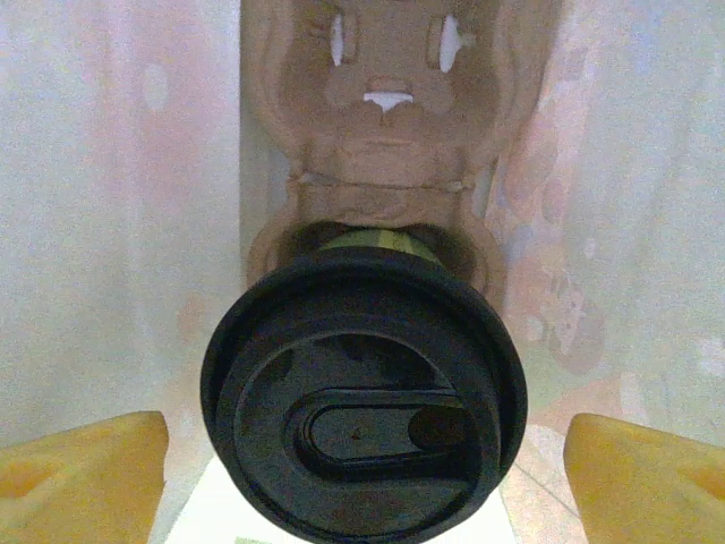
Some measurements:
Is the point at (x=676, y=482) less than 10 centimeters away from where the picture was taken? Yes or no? Yes
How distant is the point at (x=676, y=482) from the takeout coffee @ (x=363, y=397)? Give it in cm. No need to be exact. 5 centimeters
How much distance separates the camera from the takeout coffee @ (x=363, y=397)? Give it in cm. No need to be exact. 9 centimeters
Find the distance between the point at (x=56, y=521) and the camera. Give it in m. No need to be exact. 0.06 meters
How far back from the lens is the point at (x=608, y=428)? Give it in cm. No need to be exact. 8 centimeters
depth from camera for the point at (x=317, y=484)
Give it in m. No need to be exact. 0.10 meters
